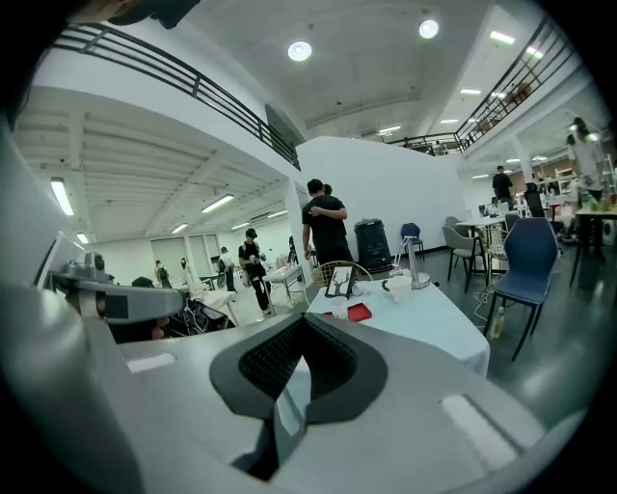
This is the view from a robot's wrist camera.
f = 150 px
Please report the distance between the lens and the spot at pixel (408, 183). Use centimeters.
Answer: It's 276.5 centimeters away.
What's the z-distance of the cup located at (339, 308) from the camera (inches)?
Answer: Close to 19.9 inches.
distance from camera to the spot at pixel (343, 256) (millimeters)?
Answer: The depth is 1552 millimeters.
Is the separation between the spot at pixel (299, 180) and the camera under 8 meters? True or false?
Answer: true
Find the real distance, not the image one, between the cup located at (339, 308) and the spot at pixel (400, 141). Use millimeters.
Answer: I get 5686 millimeters.
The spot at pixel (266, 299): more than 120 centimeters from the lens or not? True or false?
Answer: true
